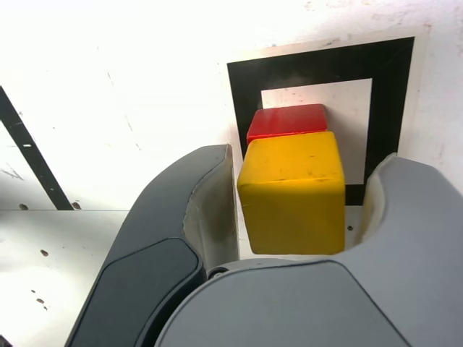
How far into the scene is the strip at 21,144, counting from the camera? 9.2 inches
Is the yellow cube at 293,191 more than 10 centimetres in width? no
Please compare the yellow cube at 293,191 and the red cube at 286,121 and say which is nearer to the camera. the yellow cube
